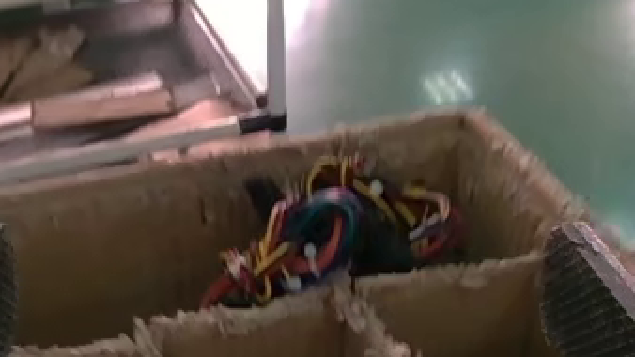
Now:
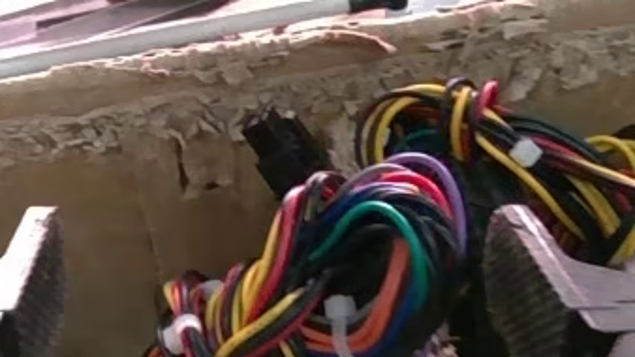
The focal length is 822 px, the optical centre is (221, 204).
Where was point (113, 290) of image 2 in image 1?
[159, 288]
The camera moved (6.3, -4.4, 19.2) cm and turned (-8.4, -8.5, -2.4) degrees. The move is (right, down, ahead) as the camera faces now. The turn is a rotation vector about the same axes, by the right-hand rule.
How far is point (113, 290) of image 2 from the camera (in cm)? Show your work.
In image 1: (159, 288)
Lens distortion: small
With the camera's turn undone = (159, 288) rotated by (8.4, 8.5, 2.4) degrees = (280, 167)
Disparity in x = 280 - 113 = 167 px
Pixels from centre = 280 - 221 = 59 px
Depth = (focal length * move right - pixels from centre * move ahead) / disparity = (822 * 6.3 - 59 * 19.2) / 167 = (5178.6 - 1132.8) / 167 = 4045.8 / 167 = 24.2 cm
